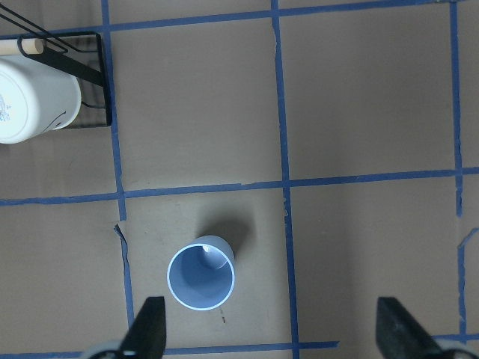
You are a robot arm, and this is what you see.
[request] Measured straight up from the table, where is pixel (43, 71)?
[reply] Its height is 135 millimeters.
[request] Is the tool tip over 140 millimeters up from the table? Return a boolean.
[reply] True.
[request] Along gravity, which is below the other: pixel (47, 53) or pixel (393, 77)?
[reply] Pixel (393, 77) is lower.
